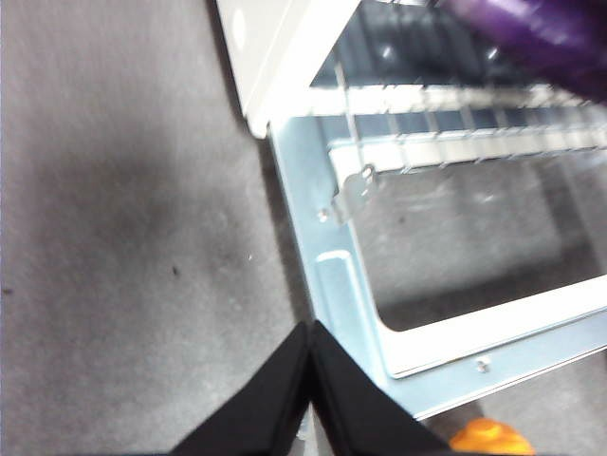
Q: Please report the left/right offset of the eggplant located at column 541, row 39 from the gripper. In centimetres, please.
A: right: 13.4
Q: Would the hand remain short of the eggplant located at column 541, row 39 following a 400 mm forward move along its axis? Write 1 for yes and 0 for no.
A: 0
